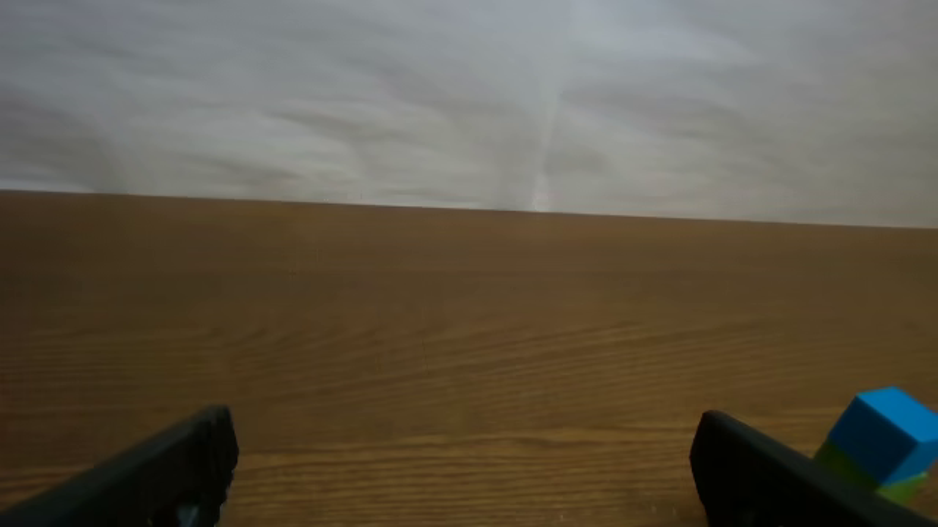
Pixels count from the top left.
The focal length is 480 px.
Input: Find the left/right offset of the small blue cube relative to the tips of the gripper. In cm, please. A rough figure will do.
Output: right 23cm
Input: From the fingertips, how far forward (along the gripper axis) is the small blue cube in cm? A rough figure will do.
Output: 14cm
